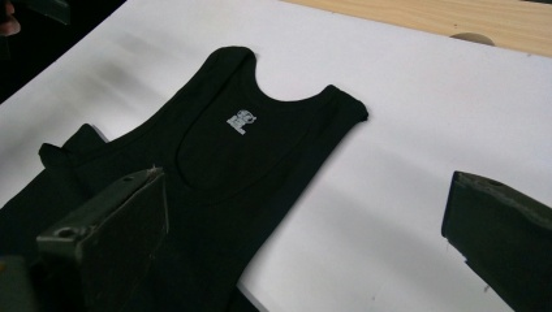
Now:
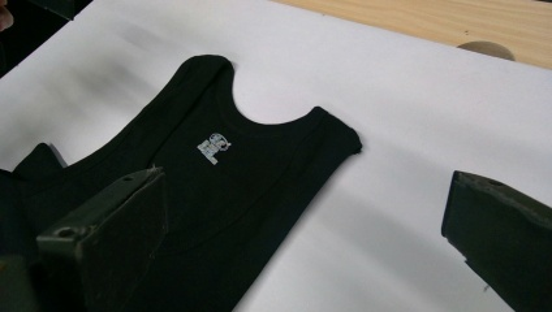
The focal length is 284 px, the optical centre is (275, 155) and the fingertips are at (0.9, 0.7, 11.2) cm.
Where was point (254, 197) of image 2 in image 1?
[278, 158]
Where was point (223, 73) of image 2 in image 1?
[247, 61]
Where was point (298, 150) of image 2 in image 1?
[315, 119]
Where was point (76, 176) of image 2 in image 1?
[119, 149]
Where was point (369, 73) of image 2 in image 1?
[373, 58]
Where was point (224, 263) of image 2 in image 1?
[255, 209]
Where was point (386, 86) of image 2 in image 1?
[387, 68]
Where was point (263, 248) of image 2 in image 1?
[287, 196]
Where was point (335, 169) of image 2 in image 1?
[346, 133]
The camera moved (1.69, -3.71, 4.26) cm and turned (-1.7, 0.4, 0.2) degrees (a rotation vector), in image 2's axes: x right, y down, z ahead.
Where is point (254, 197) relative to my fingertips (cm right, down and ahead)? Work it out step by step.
In image 1: (278, 158)
Lens distortion: small
Without the rotation = (278, 158) rotated by (1.7, -0.4, -0.2) degrees = (276, 150)
Shift in y = 150 − 197 = -47 px
Pixels from centre = 150 − 155 = -5 px
Depth = (focal length × move down − pixels from centre × move ahead) ÷ shift = (284 × (-3.71) − (-5) × 4.26) ÷ (-47) = (-1053.64 − (-21.3)) ÷ (-47) = -1032.34 ÷ (-47) = 22.0 cm
Right of the camera = (x − centre x) × depth ÷ focal length = (254 − 275) × 22.0 ÷ 284 = -1.6 cm
Down from the camera = (y − centre y) × depth ÷ focal length = (197 − 155) × 22.0 ÷ 284 = 3.3 cm
From the fingertips = (right, down, depth) − fingertips = (-1.6, 3.3, 22.0) − (0.9, 0.7, 11.2) = (-2.5, 2.6, 10.8) cm
Between the fingers? no
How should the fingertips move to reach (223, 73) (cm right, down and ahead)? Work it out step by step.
In image 1: (247, 61)
Lens distortion: small
Without the rotation = (247, 61) rotated by (1.7, -0.4, -0.2) degrees = (244, 52)
Shift in x = 244 − 223 = 21 px
Pixels from centre = 244 − 275 = -31 px
Depth = (focal length × move right − pixels from centre × move ahead) ÷ shift = (284 × 1.69 − (-31) × 4.26) ÷ 21 = (479.96 − (-132.06)) ÷ 21 = 612.02 ÷ 21 = 29.1 cm
Right of the camera = (x − centre x) × depth ÷ focal length = (223 − 275) × 29.1 ÷ 284 = -5.3 cm
Down from the camera = (y − centre y) × depth ÷ focal length = (73 − 155) × 29.1 ÷ 284 = -8.4 cm
From the fingertips = (right, down, depth) − fingertips = (-5.3, -8.4, 29.1) − (0.9, 0.7, 11.2) = (-6.2, -9.1, 17.9) cm
Between the fingers? no
